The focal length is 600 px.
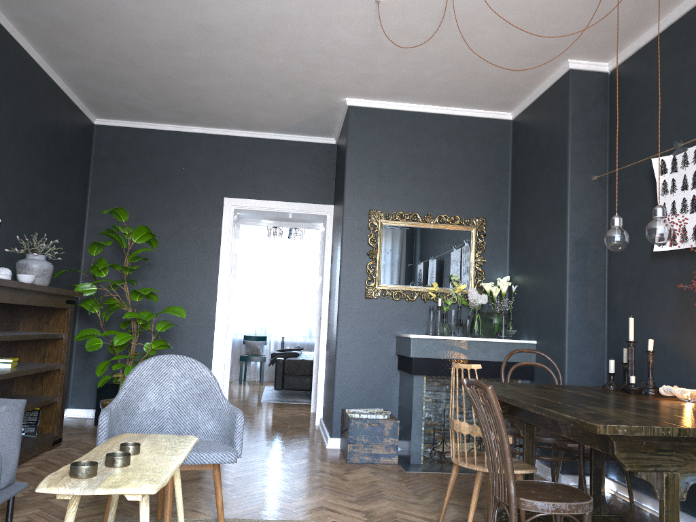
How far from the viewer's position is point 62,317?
15.2ft

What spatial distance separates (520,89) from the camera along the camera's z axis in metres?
4.91

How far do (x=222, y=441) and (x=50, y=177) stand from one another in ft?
11.0

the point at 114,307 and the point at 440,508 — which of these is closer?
the point at 440,508

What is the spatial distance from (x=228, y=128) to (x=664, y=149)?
4.16 metres

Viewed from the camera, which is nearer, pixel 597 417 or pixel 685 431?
pixel 685 431

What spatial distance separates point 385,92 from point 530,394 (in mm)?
3138

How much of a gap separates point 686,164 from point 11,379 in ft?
15.6

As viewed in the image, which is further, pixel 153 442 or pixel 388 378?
pixel 388 378

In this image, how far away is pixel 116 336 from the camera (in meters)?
4.78

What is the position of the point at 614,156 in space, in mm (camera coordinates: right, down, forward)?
(1884, -807, 4267)

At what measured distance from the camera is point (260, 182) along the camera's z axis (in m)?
6.31

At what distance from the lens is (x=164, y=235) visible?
20.2 feet

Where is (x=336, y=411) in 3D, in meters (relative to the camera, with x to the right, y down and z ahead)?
(-0.10, 1.18, 5.05)

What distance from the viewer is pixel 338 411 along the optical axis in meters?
5.06

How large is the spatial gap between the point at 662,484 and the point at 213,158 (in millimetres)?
5237

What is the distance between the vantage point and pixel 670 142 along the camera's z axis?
3639 millimetres

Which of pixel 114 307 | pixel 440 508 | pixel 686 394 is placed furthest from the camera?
pixel 114 307

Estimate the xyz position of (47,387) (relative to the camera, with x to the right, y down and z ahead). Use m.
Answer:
(-2.29, 0.89, 4.58)

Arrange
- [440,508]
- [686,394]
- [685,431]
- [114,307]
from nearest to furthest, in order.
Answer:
[685,431] → [686,394] → [440,508] → [114,307]

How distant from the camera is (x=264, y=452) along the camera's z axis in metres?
4.70

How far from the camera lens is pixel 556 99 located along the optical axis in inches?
180

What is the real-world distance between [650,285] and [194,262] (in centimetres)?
421
